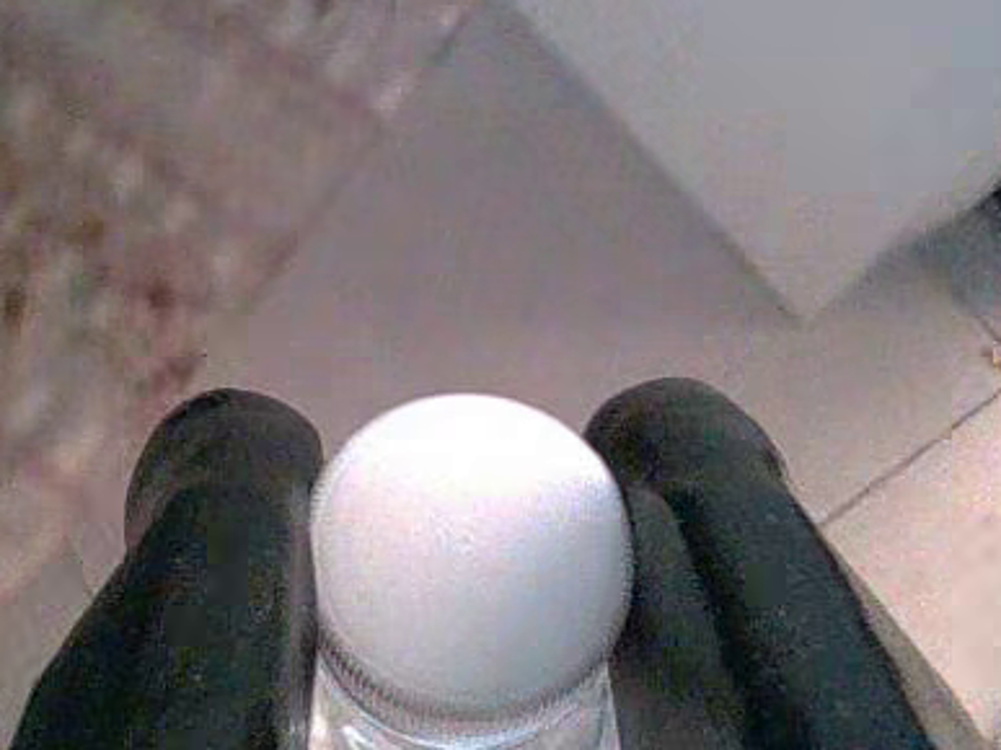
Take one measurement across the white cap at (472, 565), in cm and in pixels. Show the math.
Actual span ≈ 2.7 cm
Opposite edges: (472, 396), (472, 720)
Apparent span = 720 - 396 = 324 px
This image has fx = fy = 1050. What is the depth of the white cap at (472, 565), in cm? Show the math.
Depth = focal length · actual span / apparent span = 1050 · 2.7 / 324 = 8.8 cm
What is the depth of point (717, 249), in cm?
68.3
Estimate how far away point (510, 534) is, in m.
0.083
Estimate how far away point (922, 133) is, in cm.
43.1
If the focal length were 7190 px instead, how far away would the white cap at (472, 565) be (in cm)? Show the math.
Depth = focal length · actual span / apparent span = 7190 · 2.7 / 324 = 59.9 cm
